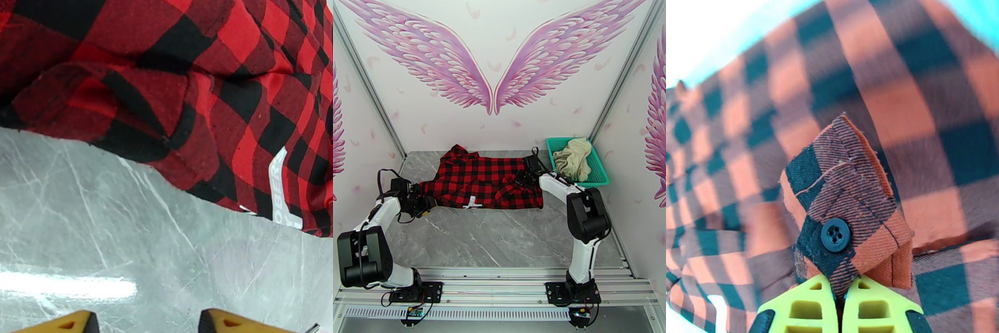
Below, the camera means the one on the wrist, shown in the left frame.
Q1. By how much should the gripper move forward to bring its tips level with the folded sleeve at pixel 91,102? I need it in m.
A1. 0.054 meters

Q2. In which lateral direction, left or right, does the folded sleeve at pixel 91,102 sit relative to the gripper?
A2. Left

